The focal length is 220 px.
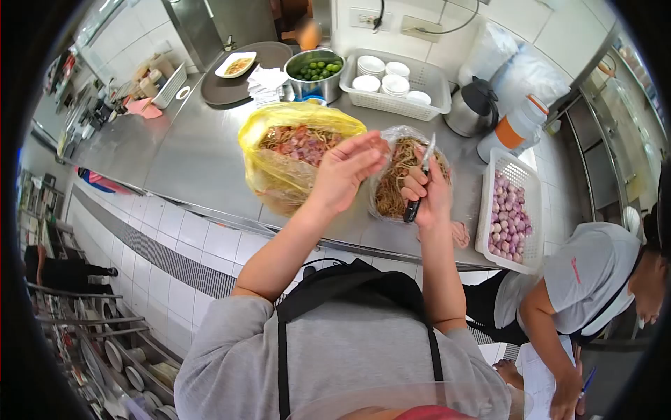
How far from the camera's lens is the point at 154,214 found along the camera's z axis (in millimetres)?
1376

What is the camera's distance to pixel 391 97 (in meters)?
0.529

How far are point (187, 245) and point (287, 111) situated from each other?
5.032 ft

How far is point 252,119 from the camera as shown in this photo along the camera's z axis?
0.368 m

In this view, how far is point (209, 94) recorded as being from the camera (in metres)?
0.646

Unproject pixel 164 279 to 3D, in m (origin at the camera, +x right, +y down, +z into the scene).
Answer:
(-1.534, 0.604, 1.246)

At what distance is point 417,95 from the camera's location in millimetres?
553

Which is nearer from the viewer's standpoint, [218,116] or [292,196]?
[292,196]

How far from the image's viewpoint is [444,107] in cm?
50.5

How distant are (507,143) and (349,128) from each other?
0.447 metres

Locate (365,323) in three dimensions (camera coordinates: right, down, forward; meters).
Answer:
(0.024, 0.142, 0.235)

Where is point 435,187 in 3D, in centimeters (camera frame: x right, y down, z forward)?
(13.9, -3.1, 31.6)

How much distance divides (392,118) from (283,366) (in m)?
0.657

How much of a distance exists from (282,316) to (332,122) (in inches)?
12.98

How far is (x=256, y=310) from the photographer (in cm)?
23.7

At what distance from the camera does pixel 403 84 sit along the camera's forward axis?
20.27 inches

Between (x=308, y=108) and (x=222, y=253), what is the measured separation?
4.414 feet

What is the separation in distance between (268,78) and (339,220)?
18.84 inches

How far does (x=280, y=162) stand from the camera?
367mm
